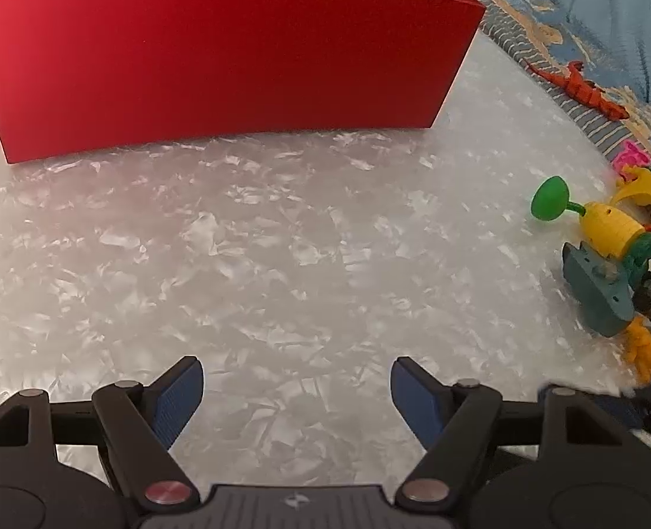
1. From the camera, how far is the spot at (86, 233)?
About 7.8 inches.
2. distance from the spot at (585, 138) to the spot at (65, 244)?
About 19.9 inches.
3. Please determine whether the spot at (585, 138) is closer to the camera than the spot at (27, 257). Yes or no?
No.
4. From the camera, how far is the spot at (601, 277)?
About 9.5 inches.
